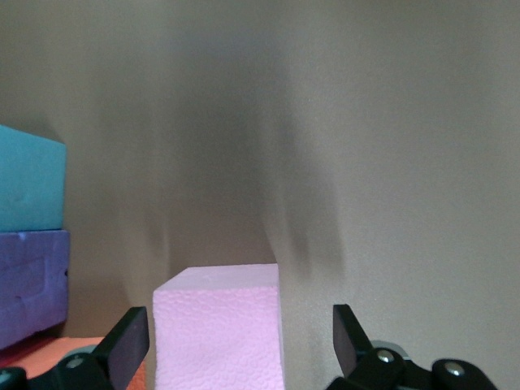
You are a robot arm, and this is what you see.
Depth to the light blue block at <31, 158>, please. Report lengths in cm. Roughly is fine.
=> 19 centimeters.
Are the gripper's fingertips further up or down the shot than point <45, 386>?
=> The gripper's fingertips are further up in the shot.
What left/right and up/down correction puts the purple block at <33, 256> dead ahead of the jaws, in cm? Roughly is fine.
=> Left by 12 centimeters, then up by 2 centimeters.
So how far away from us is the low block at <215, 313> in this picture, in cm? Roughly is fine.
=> 14 centimeters.
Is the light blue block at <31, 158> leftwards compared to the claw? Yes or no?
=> Yes.
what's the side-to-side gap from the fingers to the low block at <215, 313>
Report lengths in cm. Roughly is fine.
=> Left by 1 centimeter.
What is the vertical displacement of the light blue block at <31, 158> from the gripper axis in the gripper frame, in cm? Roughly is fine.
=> Up by 8 centimeters.
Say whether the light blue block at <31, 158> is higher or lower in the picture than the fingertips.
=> The light blue block at <31, 158> is higher in the picture.
